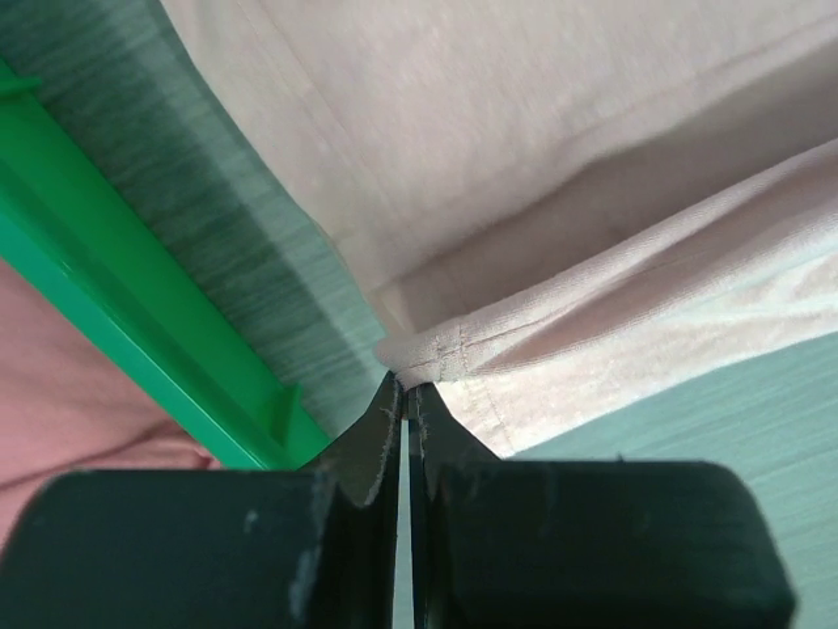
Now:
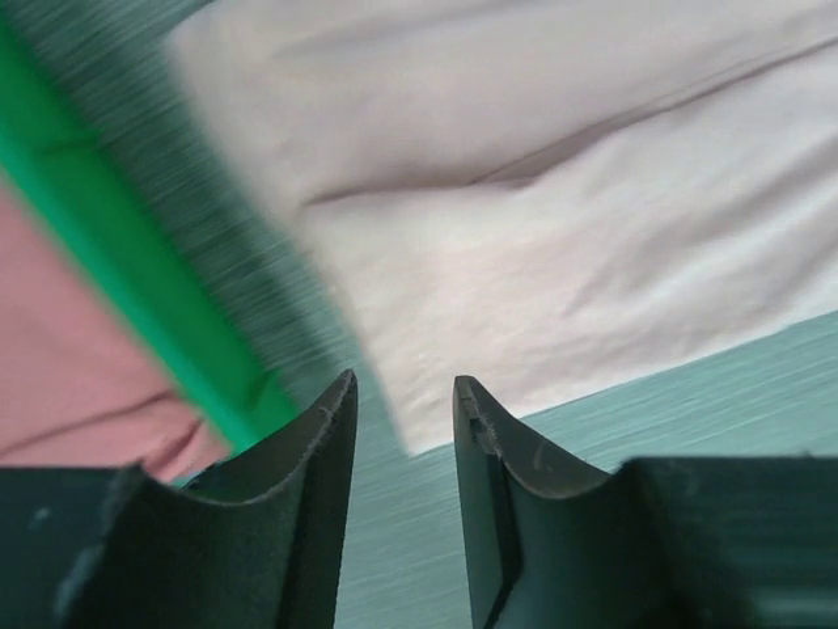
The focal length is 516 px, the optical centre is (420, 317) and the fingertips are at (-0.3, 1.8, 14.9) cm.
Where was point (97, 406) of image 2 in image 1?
[74, 450]
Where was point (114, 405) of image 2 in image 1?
[95, 448]
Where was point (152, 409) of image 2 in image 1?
[142, 449]
